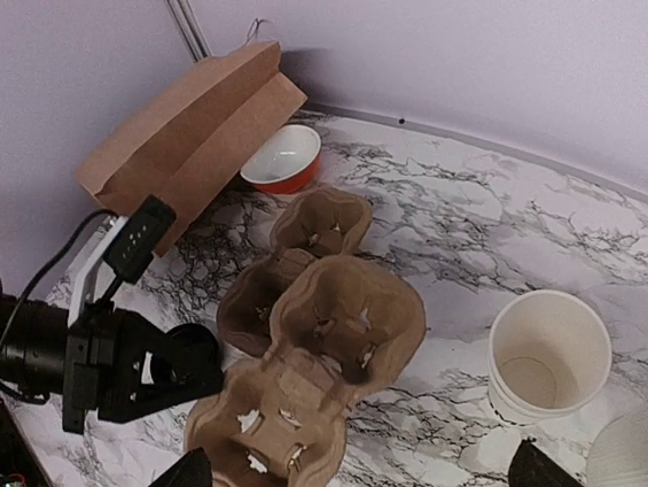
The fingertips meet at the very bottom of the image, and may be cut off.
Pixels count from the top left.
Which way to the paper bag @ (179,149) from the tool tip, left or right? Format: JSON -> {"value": "left"}
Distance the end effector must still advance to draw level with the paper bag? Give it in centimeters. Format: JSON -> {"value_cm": 39.2}
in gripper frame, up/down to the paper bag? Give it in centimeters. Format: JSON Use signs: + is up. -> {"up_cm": 3.2}
